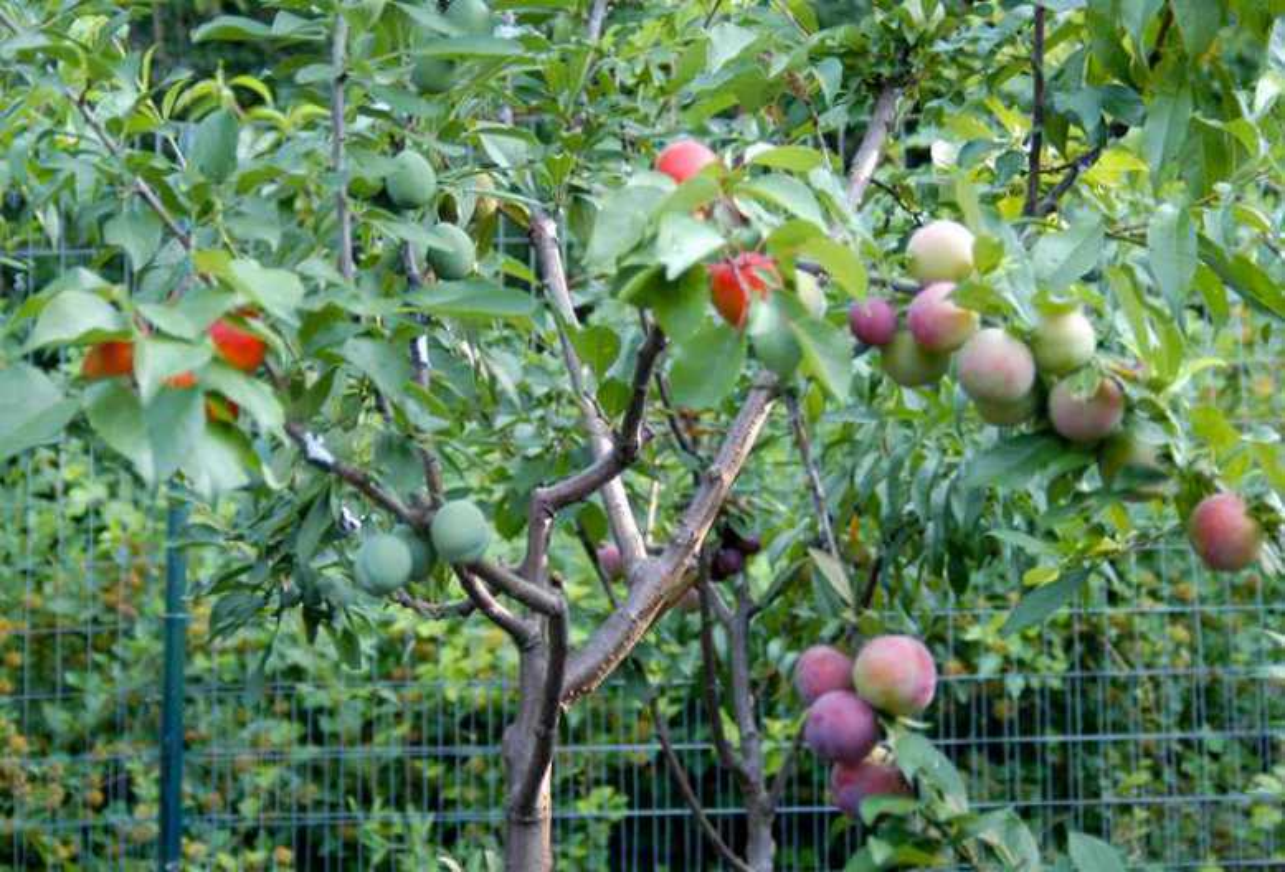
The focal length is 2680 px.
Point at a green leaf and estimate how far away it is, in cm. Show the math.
Position in the image: (474, 301)
Opposite edges: (408, 296), (534, 304)
Size in pixels = √((534 - 408)² + (304 - 296)²) = 126 px
Actual size ≈ 7.6 cm
Depth = focal length × actual size / size in pixels = 2680 × 7.6 / 126 = 161.7 cm
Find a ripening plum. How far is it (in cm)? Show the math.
Position in the image: (1087, 412)
Opposite edges: (1049, 415), (1123, 407)
Size in pixels = √((1123 - 1049)² + (415 - 407)²) = 74 px
Actual size ≈ 4.3 cm
Depth = focal length × actual size / size in pixels = 2680 × 4.3 / 74 = 155.7 cm
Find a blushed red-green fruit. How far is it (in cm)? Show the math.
Position in the image: (896, 674)
Opposite edges: (858, 653), (932, 697)
Size in pixels = √((932 - 858)² + (697 - 653)²) = 86 px
Actual size ≈ 5.1 cm
Depth = focal length × actual size / size in pixels = 2680 × 5.1 / 86 = 158.9 cm
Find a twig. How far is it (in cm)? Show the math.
Position in the image: (337, 139)
Opposite edges: (337, 10), (344, 278)
Size in pixels = √((344 - 337)² + (278 - 10)²) = 268 px
Actual size ≈ 16.9 cm
Depth = focal length × actual size / size in pixels = 2680 × 16.9 / 268 = 169.0 cm
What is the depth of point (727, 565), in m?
2.487
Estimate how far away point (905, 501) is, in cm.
231.5
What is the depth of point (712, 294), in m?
1.470
